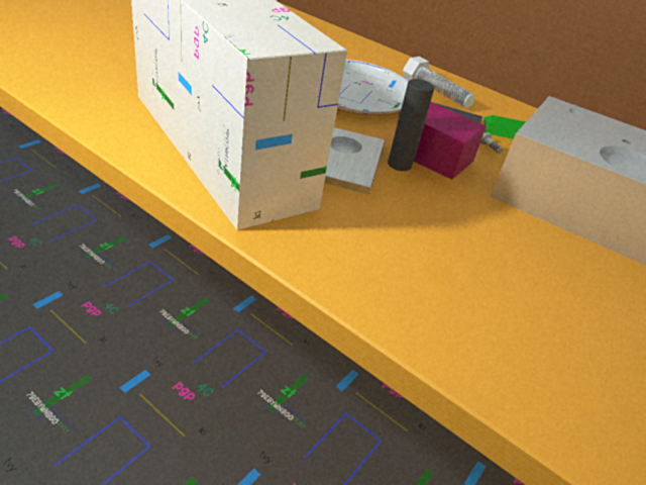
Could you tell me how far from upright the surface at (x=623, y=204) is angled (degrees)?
roughly 0 deg
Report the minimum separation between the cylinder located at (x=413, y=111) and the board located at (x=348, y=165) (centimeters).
roughly 0.8 cm
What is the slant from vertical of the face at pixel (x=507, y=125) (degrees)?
roughly 0 deg
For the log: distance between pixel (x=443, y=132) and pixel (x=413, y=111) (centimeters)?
roughly 4.5 cm
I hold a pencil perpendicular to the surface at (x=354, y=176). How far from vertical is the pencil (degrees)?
roughly 0 deg
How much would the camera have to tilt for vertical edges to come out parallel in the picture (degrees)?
roughly 39 deg
